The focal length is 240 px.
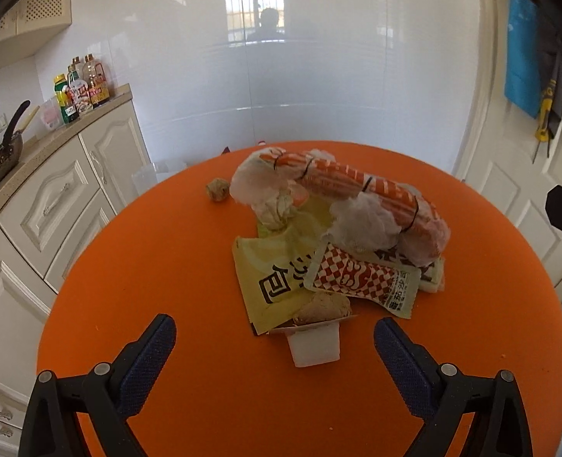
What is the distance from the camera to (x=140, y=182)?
0.754m

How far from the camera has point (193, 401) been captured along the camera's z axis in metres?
0.136

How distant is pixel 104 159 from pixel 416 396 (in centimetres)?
82.0

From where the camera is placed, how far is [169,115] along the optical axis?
928 mm

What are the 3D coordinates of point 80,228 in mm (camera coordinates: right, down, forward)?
(-536, -9, 484)

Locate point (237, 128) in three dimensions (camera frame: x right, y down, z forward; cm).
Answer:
(-18.9, -44.0, 98.7)

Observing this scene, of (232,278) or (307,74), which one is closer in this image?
(232,278)

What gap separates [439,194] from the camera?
254 millimetres

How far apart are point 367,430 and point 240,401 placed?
9.2cm

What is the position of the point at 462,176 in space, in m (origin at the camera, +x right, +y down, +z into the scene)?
(1.001, -0.299, 1.031)

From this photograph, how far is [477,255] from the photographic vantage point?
0.615 feet

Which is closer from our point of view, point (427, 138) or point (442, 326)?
point (442, 326)

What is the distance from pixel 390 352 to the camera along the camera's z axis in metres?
0.085

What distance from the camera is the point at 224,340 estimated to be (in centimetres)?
17.1

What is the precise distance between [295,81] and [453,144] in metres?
0.804

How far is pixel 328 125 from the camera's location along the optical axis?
3.129ft

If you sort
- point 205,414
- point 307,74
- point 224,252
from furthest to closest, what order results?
point 307,74 → point 224,252 → point 205,414

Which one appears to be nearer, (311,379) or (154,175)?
(311,379)

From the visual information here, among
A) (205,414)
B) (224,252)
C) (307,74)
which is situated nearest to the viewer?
(205,414)

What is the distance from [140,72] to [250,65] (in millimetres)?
492

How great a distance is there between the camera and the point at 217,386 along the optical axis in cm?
14.4

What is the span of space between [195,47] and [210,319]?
0.984m

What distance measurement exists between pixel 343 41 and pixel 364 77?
0.546 feet
